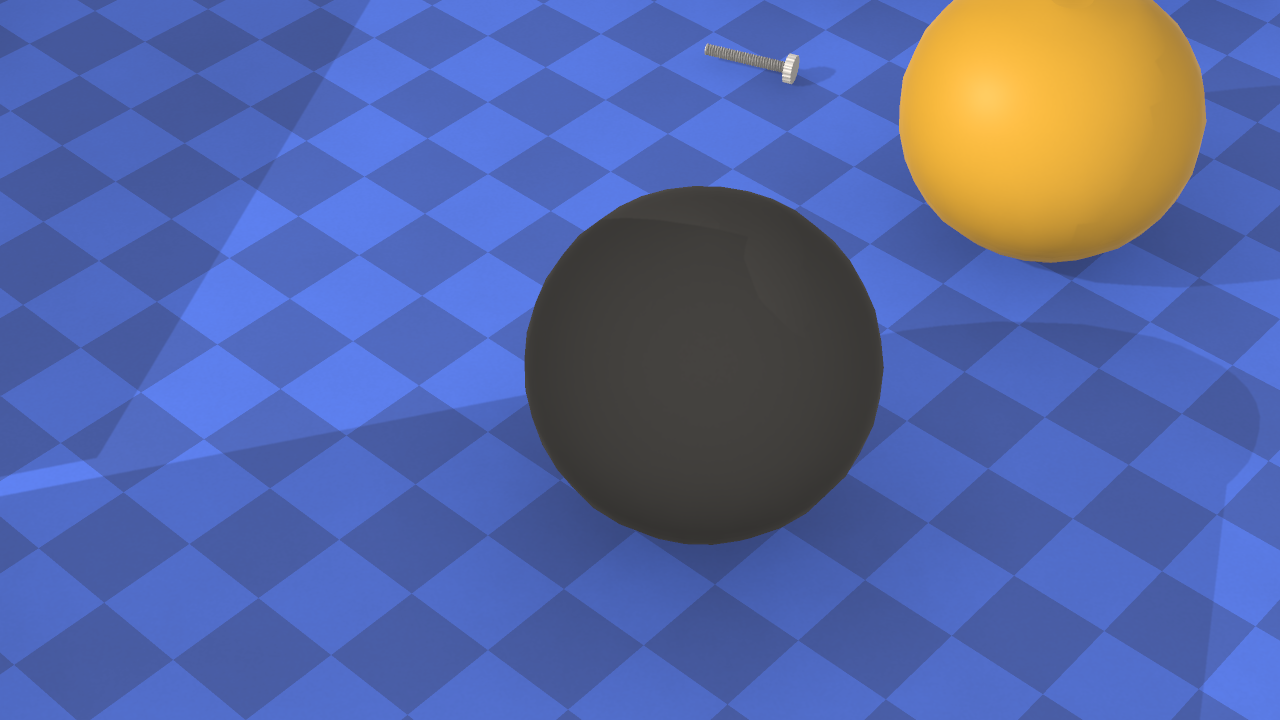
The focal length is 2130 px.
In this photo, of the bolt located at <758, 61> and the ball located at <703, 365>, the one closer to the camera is the ball.
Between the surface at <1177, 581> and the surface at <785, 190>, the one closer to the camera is the surface at <1177, 581>.
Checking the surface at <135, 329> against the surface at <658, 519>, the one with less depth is the surface at <658, 519>.
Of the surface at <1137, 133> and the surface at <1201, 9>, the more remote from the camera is the surface at <1201, 9>.
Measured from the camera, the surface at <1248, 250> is 477 mm away.
